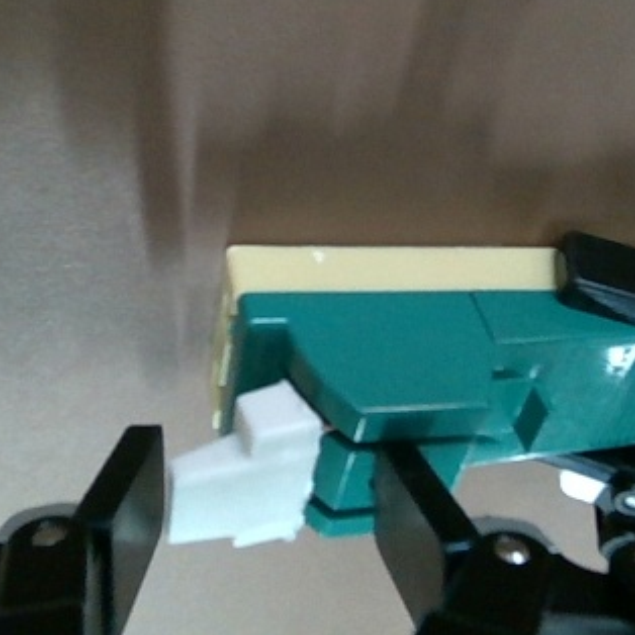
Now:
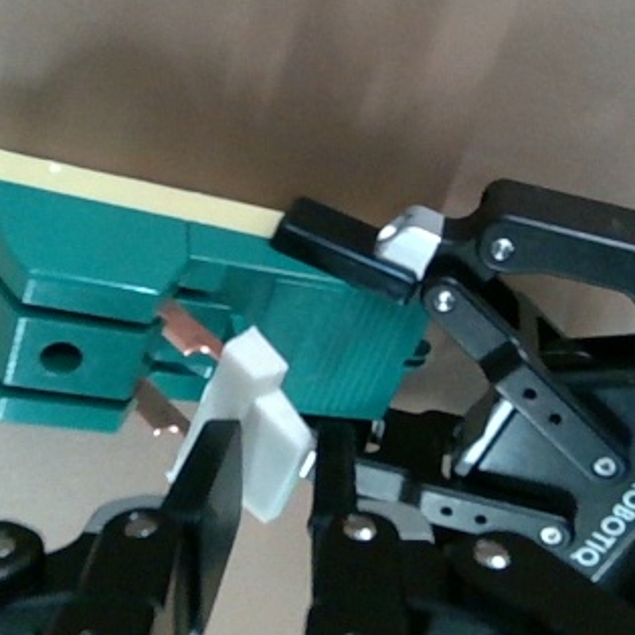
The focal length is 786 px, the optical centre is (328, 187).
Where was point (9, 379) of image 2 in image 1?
[337, 503]
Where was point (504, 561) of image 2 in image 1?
on the gripper
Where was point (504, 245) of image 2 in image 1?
out of view
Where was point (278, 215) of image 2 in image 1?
[548, 254]
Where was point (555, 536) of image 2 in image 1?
out of view
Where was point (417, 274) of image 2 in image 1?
out of view
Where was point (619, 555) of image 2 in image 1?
out of view
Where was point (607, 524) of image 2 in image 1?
out of view
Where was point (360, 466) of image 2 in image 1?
out of view
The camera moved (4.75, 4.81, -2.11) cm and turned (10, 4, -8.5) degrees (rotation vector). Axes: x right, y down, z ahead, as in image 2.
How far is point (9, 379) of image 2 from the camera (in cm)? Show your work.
In image 1: (337, 503)
Lens distortion: small
Without the rotation = (337, 503) rotated by (-10, -4, 8.5) degrees = (218, 671)
Parallax in y = 671 - 379 = 292 px
Pixels from centre = 671 - 187 = 484 px
Depth = (focal length * move down - pixels from centre * move ahead) / parallax = (786 * 4.81 - 484 * (-2.11)) / 292 = (3780.66 - (-1021.24)) / 292 = 4801.9 / 292 = 16.4 cm
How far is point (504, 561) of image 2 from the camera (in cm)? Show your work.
In image 1: it moves with the camera, so can't triangulate
Depth by eye ~ 10.7 cm
